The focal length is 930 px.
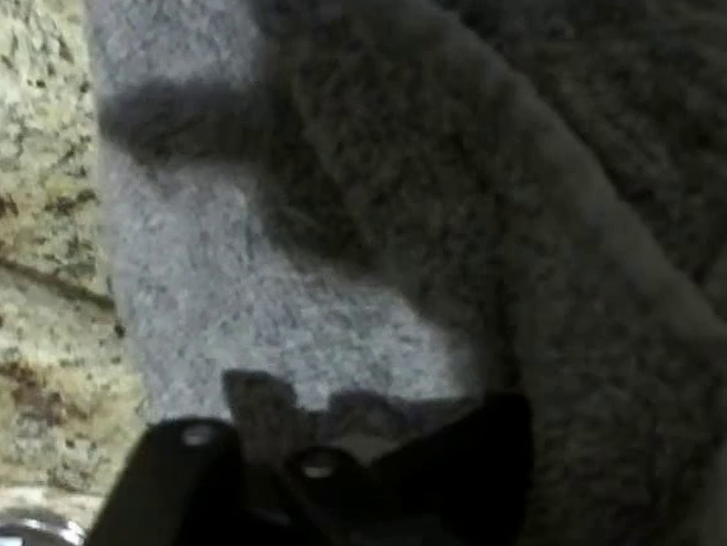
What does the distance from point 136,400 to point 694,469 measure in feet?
0.79

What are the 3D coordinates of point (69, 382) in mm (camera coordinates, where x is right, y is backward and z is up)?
(-103, -326, -39)

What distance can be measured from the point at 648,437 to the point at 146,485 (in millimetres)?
72

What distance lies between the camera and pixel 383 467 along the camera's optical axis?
5.02 inches

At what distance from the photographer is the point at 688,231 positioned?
0.16 metres

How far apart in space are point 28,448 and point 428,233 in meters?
0.25

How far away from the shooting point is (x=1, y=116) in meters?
0.39

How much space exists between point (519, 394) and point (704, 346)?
2.9 cm

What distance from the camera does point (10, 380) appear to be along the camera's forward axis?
12.85 inches

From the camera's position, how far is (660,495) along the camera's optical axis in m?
0.13

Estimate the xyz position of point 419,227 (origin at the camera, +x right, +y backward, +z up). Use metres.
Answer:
(0.010, -0.160, 0.008)

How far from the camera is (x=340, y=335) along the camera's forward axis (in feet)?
0.55

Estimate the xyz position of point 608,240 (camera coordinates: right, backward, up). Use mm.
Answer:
(37, -142, 5)

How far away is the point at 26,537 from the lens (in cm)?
36.6

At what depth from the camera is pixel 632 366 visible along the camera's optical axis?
0.453 feet

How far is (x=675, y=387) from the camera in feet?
0.44
